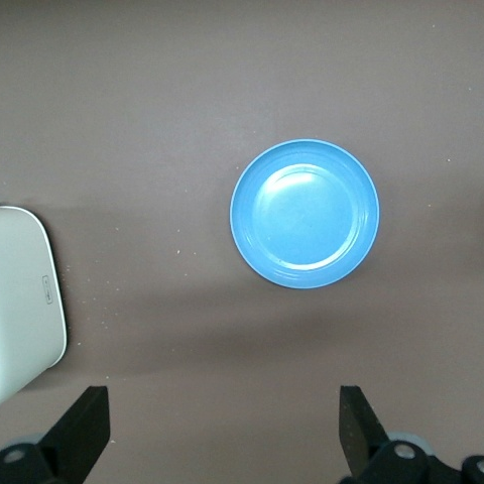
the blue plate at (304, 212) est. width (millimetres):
198
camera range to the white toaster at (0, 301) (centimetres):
41.6
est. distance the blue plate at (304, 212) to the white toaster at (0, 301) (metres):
0.377
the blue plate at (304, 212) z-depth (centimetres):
53.5
